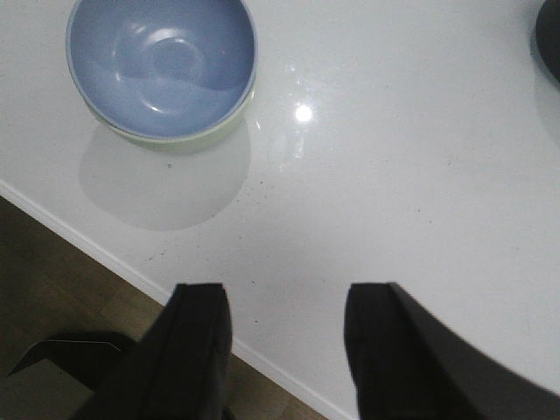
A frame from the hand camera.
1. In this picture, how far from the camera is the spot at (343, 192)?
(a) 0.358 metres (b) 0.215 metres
(a) 0.358 metres
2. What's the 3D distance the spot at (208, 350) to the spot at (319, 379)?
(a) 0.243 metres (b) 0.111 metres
(a) 0.243 metres
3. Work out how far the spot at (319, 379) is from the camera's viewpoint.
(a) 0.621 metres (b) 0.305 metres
(b) 0.305 metres
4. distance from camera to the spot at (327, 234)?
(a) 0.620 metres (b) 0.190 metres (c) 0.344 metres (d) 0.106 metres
(c) 0.344 metres
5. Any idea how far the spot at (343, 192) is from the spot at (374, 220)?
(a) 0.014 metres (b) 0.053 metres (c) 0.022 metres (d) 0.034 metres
(d) 0.034 metres
